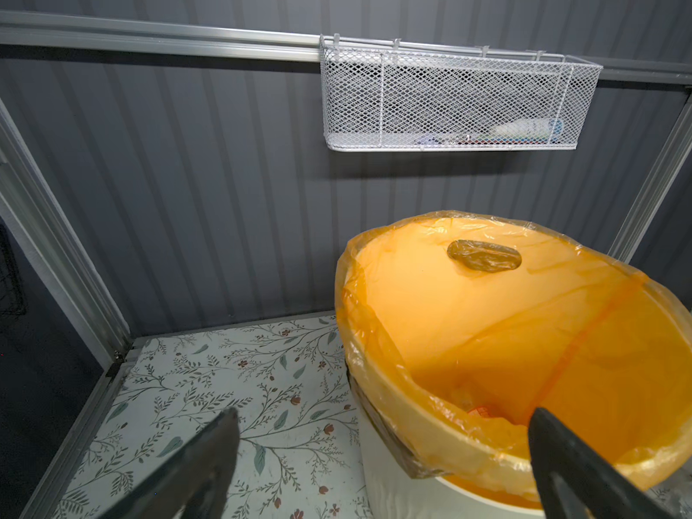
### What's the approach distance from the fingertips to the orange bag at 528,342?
22.4 cm

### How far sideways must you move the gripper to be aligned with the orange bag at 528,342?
18.9 cm to the right

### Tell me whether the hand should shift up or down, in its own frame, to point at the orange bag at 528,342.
down

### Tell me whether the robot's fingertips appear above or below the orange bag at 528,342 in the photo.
below

